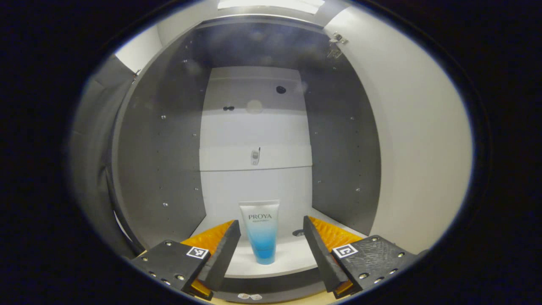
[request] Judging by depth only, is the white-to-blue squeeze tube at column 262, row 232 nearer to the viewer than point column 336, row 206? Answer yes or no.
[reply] yes
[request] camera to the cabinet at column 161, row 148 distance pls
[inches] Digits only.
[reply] 7.2
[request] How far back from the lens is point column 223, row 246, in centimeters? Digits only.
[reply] 8.3
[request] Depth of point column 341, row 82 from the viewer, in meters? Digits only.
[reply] 0.247
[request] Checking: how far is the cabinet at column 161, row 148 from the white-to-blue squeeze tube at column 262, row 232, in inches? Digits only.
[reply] 8.9
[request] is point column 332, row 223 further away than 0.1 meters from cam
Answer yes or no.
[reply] yes
